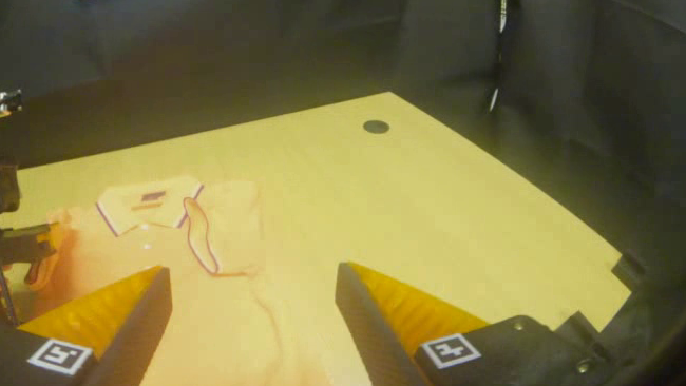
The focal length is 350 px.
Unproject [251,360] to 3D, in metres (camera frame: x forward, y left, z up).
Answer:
(0.291, 0.074, -0.193)

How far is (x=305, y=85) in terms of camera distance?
2.200ft

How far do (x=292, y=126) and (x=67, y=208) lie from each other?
0.464m

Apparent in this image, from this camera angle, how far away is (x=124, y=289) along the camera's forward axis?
11.2 centimetres

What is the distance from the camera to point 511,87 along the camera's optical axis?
2.408 ft

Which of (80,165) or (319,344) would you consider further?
(80,165)

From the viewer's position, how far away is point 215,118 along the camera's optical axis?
620 millimetres

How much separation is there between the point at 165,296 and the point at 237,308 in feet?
0.737

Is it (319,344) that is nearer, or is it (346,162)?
(319,344)

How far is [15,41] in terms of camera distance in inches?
12.17

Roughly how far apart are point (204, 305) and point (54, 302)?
7.62 inches

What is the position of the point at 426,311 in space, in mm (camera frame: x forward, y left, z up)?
(118, -34, -51)

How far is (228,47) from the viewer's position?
528mm

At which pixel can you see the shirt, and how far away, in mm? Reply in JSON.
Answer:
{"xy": [217, 353], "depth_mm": 290}

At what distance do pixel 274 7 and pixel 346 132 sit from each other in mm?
303

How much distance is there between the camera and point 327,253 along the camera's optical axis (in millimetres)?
415

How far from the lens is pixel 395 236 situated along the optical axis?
1.454 ft

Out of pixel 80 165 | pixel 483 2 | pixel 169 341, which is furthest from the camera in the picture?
pixel 483 2
